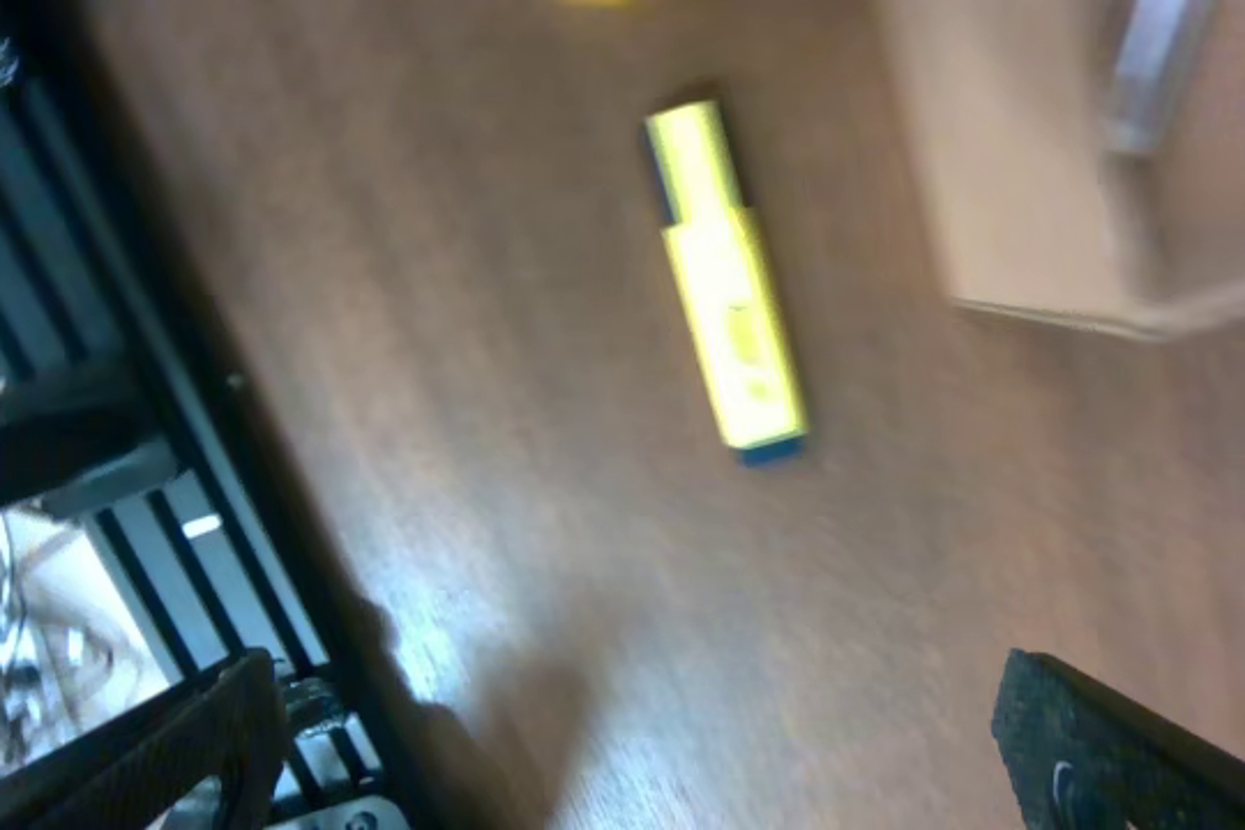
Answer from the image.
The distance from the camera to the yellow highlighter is 9.3 in.
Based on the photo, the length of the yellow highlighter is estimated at 4.6 in.
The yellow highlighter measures 1.1 in across.
